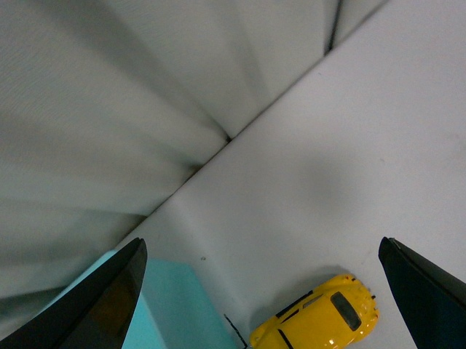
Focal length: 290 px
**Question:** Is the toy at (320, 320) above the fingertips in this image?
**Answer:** No

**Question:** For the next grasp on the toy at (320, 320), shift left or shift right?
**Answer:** Right

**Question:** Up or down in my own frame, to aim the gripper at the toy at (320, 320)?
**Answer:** Down

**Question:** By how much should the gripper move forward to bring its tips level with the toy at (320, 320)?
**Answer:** 5.0 cm

